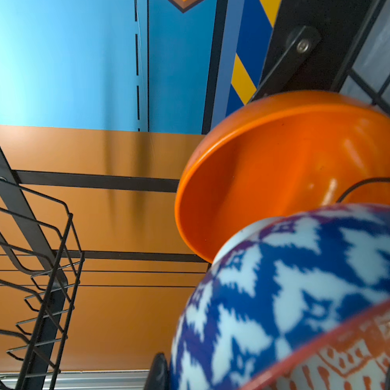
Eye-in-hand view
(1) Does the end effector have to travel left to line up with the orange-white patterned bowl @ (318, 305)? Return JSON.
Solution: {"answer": false}
